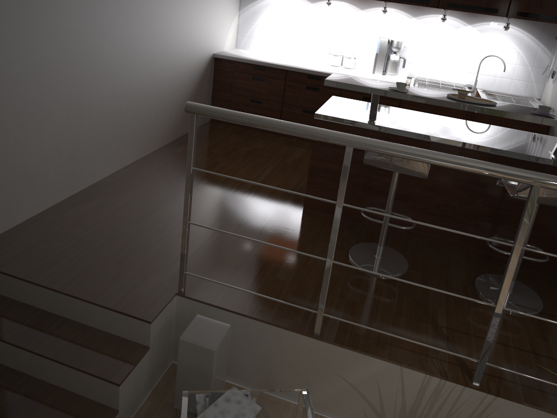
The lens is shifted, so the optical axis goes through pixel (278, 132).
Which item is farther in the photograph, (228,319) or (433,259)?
(433,259)

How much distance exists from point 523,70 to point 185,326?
4.30m

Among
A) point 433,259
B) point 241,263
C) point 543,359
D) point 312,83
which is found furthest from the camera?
point 312,83

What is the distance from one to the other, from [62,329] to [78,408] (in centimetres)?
40

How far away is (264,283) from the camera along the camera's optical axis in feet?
8.93

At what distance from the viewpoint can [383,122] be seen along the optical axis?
3360 mm

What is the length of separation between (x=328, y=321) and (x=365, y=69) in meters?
3.56

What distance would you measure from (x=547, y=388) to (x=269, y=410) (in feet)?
4.30

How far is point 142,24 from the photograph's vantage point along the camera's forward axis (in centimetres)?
387

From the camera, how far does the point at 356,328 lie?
2453 millimetres

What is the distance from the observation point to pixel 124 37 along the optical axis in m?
3.67

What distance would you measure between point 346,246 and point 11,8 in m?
2.49

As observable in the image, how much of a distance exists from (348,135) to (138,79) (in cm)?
245

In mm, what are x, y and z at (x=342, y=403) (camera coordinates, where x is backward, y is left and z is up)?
(-2412, -324, -1371)

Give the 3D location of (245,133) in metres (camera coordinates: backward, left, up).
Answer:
(-5.30, 0.37, -0.01)

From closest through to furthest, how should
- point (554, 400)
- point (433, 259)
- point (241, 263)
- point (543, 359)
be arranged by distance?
1. point (554, 400)
2. point (543, 359)
3. point (241, 263)
4. point (433, 259)

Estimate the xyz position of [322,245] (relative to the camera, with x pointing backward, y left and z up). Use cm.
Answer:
(-321, -29, -76)

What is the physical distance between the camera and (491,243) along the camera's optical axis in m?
3.27

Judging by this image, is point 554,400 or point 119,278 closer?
point 554,400

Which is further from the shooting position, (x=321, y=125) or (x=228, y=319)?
(x=321, y=125)

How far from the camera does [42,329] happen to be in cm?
239

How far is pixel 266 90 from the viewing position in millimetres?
5271

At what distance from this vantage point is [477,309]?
273 centimetres
